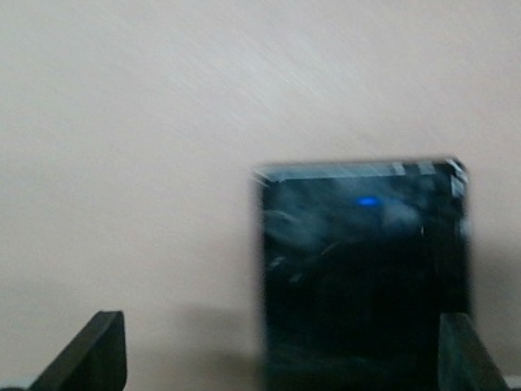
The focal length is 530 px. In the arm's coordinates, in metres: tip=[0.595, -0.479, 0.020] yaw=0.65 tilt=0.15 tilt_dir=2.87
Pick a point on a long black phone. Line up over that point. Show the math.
Long black phone: pixel (360, 298)
Going straight down, the gripper lands at: (293, 301)
Offset right in the picture ~ 0.023 m
Offset up in the picture ~ 0.001 m
Picture right, in the arm's axes = (cos(yaw), sin(yaw)) = (cos(0.65), sin(0.65)) = (0.796, 0.605)
Picture up, in the arm's axes = (-sin(yaw), cos(yaw)) = (-0.605, 0.796)
Move = offset right * picture right + offset up * picture up = 0.023 * (0.796, 0.605) + 0.001 * (-0.605, 0.796) = (0.018, 0.015) m
Target = tip + move = (0.595, -0.479) + (0.018, 0.015) = (0.613, -0.464) m
Length of the move = sqrt(0.018**2 + 0.015**2) = 0.023 m
Lined up to begin with (within 0.02 m)? 0.023 >= 0.02, so no
